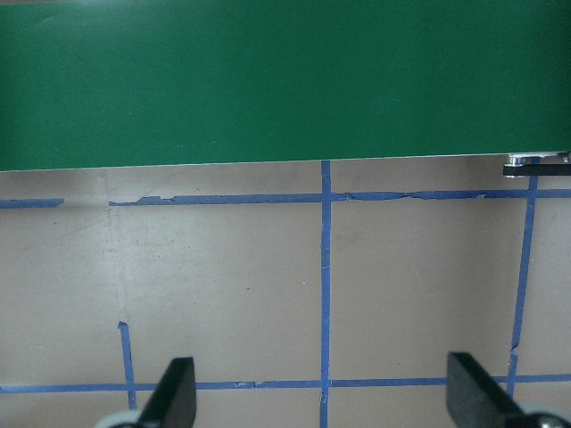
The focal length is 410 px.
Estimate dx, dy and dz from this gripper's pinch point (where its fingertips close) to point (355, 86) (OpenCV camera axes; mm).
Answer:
(51, -176, 220)

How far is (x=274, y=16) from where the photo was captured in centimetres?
36.9

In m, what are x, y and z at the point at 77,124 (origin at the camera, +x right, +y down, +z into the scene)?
(-0.194, -0.085, 0.383)

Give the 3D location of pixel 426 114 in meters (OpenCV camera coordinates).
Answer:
(0.129, -0.094, 0.385)

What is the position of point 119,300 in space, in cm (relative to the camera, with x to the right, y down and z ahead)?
(-20.2, 10.3, 49.8)

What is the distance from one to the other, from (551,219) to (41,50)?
562 mm

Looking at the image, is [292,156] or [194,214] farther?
[194,214]

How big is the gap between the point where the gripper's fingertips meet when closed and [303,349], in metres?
0.37

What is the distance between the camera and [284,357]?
0.52 metres

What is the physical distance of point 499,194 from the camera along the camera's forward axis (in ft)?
1.55

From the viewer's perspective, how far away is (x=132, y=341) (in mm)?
509

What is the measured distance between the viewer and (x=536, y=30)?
37.3cm

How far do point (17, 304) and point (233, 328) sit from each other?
26.2cm

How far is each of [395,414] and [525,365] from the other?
0.17 m

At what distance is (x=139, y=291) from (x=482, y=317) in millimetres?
417

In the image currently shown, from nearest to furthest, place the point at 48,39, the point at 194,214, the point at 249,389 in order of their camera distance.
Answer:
the point at 48,39, the point at 194,214, the point at 249,389

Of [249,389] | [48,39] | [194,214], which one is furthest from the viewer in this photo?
[249,389]

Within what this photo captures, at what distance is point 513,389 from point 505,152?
32.6cm

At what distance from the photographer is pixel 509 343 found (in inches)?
20.25

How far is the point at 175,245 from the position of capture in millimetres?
484

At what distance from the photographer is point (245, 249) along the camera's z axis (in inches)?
19.12

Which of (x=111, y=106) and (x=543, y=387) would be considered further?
(x=543, y=387)

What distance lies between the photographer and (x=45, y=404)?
1.731 feet

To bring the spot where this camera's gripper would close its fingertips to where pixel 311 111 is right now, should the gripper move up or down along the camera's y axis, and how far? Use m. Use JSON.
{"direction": "up", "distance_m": 0.155}

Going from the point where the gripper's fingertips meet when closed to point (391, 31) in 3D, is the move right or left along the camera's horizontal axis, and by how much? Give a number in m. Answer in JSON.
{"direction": "right", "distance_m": 0.082}

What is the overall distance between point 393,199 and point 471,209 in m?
0.09

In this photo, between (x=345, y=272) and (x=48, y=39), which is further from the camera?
(x=345, y=272)
